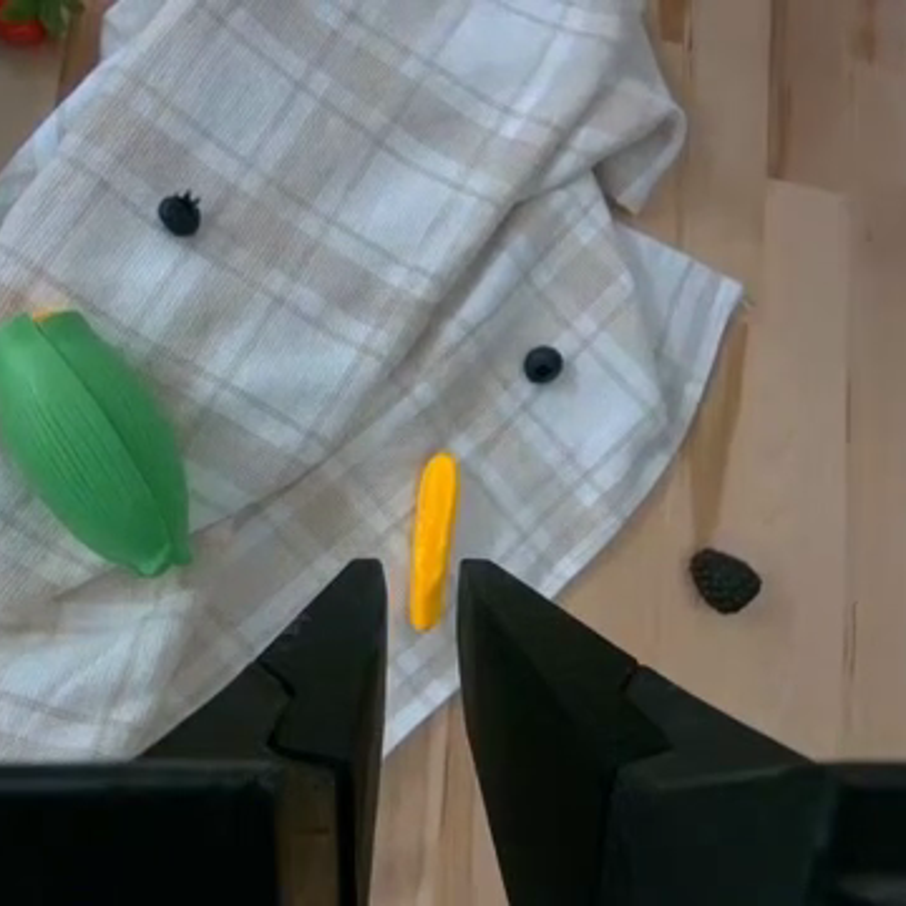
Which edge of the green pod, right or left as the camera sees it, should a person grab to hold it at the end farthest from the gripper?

left

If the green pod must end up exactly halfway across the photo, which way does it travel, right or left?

right

